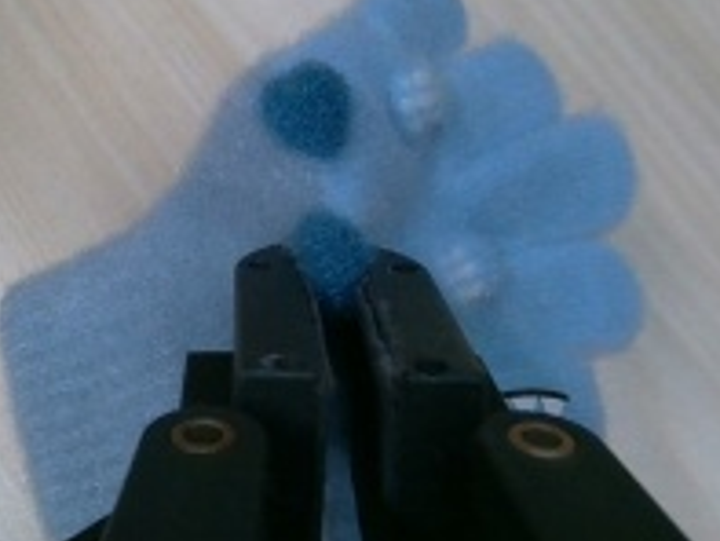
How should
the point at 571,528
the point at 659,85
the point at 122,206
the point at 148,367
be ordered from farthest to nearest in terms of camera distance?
the point at 659,85 > the point at 122,206 > the point at 148,367 > the point at 571,528

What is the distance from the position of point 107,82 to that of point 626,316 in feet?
0.435

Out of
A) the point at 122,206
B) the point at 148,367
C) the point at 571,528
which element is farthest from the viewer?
the point at 122,206

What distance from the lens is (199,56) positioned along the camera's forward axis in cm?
19.1

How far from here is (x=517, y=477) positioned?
0.066 meters

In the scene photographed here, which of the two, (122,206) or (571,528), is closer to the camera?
(571,528)

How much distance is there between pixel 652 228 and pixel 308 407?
14.1 centimetres

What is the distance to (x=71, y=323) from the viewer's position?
16.8 centimetres

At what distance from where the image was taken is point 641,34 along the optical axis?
0.669 feet

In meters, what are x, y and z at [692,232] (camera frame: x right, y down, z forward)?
(0.075, -0.009, 0.196)

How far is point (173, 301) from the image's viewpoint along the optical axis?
16.1 cm

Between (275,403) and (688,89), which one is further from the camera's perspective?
(688,89)

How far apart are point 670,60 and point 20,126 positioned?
0.159 meters

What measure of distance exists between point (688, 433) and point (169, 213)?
0.409 feet

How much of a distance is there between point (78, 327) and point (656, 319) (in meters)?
0.129

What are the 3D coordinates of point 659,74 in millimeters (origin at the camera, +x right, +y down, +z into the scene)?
(71, -47, 202)

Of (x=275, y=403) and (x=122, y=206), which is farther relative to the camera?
(x=122, y=206)

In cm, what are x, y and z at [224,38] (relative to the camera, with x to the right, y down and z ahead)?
(-3.4, -5.7, 19.2)

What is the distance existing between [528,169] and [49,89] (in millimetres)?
115

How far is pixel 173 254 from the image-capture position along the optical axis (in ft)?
0.540

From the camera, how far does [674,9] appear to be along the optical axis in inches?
8.10

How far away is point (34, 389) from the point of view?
0.169 meters

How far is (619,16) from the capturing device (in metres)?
0.204
